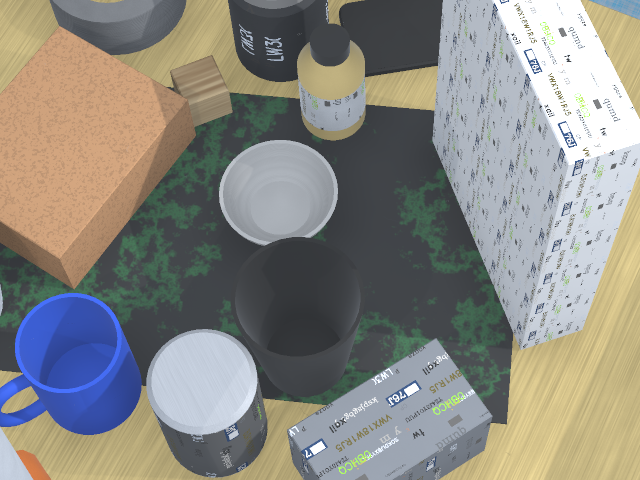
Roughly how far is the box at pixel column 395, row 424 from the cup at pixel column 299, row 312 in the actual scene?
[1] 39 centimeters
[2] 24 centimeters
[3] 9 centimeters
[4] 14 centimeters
4
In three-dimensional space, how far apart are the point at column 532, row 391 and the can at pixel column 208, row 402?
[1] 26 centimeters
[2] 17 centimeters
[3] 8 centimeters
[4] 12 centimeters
1
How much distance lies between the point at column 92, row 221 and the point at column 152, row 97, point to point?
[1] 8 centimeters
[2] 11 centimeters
2
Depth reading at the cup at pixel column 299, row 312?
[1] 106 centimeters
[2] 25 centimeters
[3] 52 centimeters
1
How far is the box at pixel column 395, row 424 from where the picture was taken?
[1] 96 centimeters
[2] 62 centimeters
1
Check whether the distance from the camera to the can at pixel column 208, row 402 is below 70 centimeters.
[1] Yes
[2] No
2
